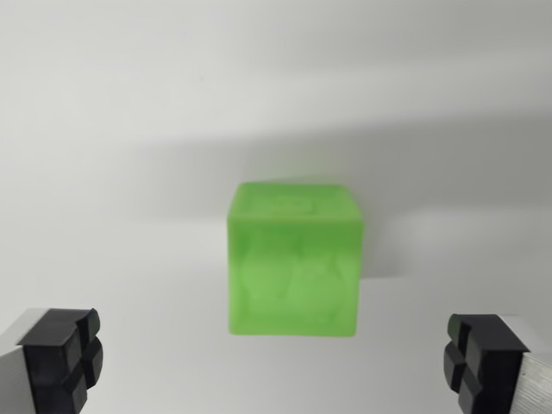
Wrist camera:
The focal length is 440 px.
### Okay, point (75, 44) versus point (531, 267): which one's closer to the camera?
Point (75, 44) is closest.

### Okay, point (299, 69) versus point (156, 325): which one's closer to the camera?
Point (299, 69) is closest.

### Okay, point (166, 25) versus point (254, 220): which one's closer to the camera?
Point (254, 220) is closest.

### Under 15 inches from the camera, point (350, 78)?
Yes.

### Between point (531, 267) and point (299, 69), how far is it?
Around 6.3 inches, point to point.

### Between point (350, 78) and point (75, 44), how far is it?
Around 5.0 inches.

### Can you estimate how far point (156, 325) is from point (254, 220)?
It comes to 4.3 inches.

